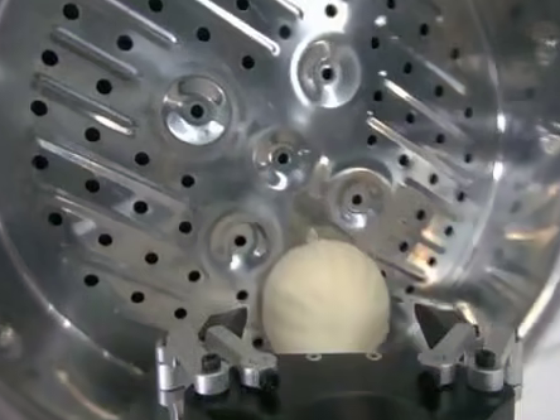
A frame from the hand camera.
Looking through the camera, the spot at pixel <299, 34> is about 21.7 centimetres away.
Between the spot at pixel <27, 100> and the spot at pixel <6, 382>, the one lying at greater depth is the spot at pixel <27, 100>.
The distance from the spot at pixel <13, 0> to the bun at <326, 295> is 19.4 centimetres.
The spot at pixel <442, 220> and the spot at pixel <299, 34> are 14.1 centimetres apart.
